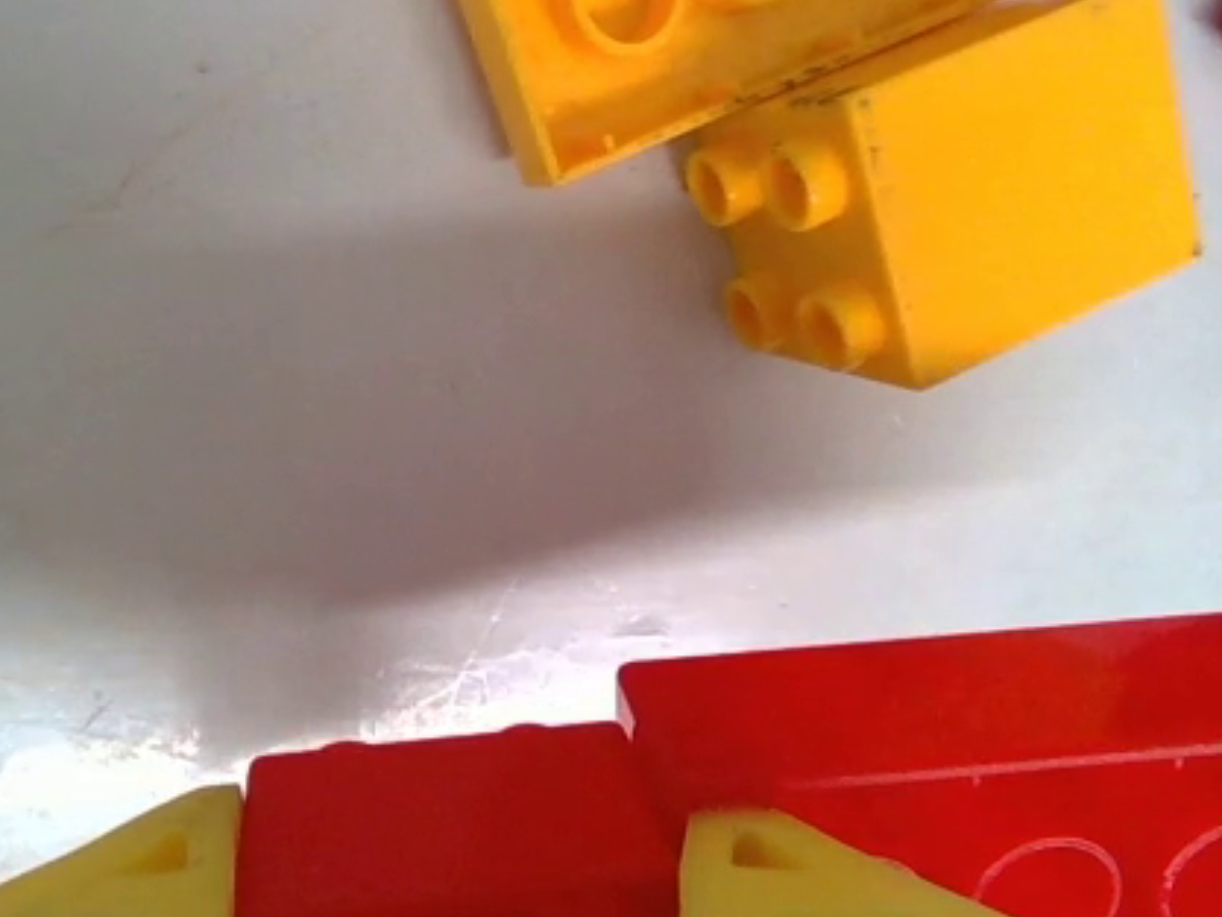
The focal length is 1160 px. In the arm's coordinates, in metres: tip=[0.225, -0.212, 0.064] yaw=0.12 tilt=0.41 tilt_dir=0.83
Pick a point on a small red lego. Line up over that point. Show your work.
Small red lego: at (458, 895)
Going straight down, the gripper lands at: (463, 866)
Offset right in the picture ≈ -0.005 m
Offset up in the picture ≈ 0.009 m (as if seen from straight overhead; perspective puts the point's pixel below the landing spot)
Picture right, in the arm's axes = (cos(yaw), sin(yaw)) = (cos(0.12), sin(0.12)) = (0.993, 0.120)
Picture up, in the arm's axes = (-sin(yaw), cos(yaw)) = (-0.120, 0.993)
Move = offset right · picture right + offset up · picture up = -0.005 · (0.993, 0.120) + 0.009 · (-0.120, 0.993) = (-0.006, 0.008) m
Goal = tip + move = (0.225, -0.212) + (-0.006, 0.008) = (0.219, -0.204) m
Length of the move = √((-0.006)² + 0.008²) = 0.010 m
Already lined up (within 0.02 m)? 0.010 < 0.02, so yes
